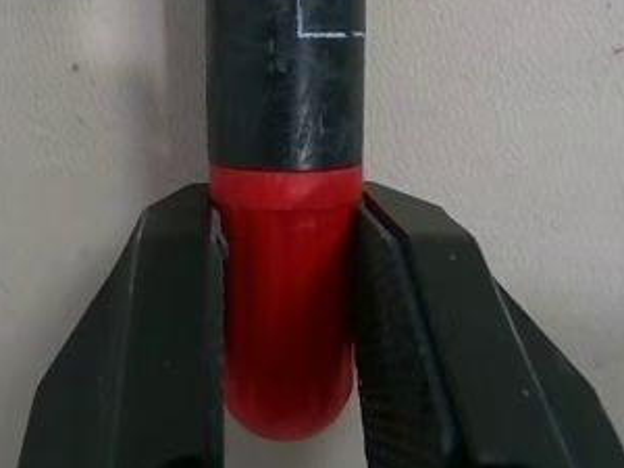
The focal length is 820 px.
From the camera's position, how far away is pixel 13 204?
102mm

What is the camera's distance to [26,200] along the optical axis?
10.2 centimetres

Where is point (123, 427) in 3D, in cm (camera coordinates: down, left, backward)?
(1.5, 1.4, -6.4)

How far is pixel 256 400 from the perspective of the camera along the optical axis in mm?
96

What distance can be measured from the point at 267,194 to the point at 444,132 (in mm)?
28

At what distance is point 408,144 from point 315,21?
0.084 feet

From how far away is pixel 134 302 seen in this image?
71 mm

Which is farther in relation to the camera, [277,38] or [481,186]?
[481,186]

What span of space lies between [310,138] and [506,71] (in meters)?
0.030

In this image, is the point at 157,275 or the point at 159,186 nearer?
the point at 157,275

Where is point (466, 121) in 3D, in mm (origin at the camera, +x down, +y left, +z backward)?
(-14, -19, -103)

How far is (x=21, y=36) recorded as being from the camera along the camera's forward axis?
0.097m

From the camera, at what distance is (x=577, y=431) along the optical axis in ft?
0.219

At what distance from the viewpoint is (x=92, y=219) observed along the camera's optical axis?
103 millimetres

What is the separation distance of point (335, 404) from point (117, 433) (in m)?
0.039

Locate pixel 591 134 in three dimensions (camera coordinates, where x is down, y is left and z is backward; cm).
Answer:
(-1.3, -3.4, -10.5)

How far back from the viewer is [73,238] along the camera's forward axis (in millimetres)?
103

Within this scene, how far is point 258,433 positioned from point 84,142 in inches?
1.61

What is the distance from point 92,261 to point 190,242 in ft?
0.102

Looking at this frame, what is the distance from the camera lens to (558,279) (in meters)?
0.108

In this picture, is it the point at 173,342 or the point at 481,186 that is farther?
the point at 481,186
